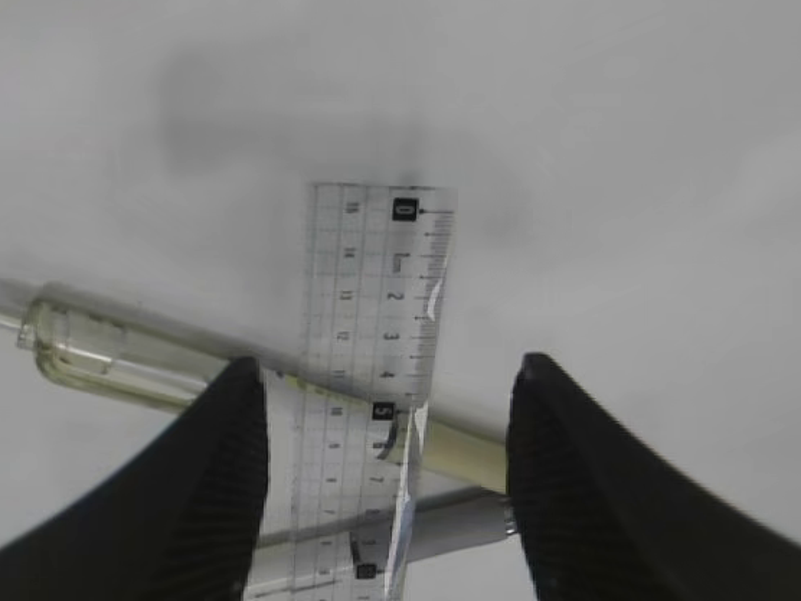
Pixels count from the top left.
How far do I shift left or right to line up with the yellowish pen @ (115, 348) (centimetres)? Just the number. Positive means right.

-5.7

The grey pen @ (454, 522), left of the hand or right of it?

right

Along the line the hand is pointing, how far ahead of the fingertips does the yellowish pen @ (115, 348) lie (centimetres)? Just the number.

3.0

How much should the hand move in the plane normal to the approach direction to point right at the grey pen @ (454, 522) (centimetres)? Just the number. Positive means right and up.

1.8, -7.3

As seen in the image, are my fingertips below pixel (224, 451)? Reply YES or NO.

NO.

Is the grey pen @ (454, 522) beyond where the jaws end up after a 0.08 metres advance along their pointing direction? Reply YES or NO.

NO.

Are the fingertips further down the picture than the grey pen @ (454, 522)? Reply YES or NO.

NO.

